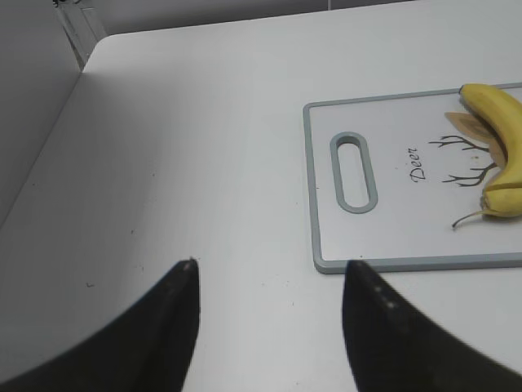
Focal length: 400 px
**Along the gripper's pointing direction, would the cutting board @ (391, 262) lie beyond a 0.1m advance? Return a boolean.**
True

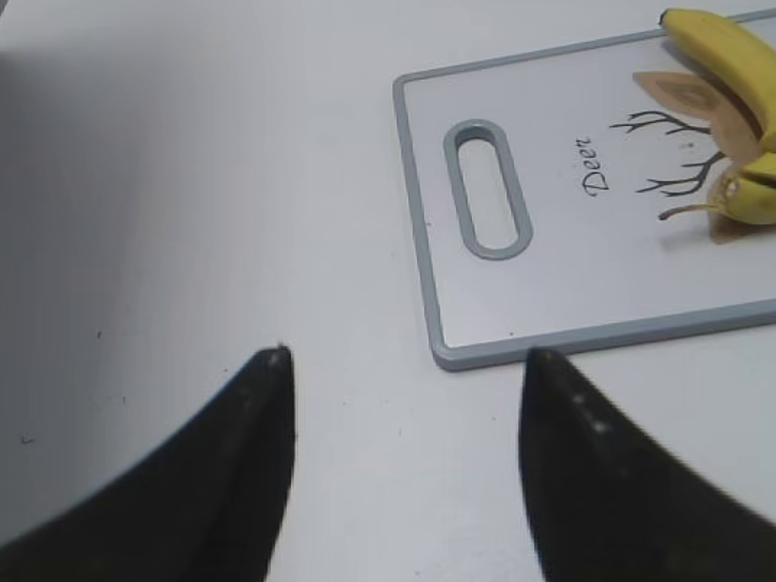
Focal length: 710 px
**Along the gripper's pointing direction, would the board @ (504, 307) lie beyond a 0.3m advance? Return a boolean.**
False

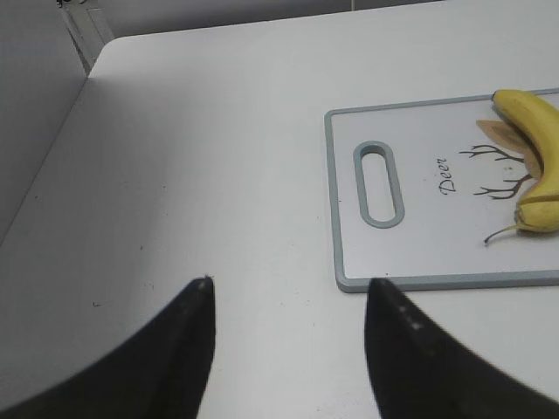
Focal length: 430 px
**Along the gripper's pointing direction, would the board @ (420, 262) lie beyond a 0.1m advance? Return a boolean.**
True

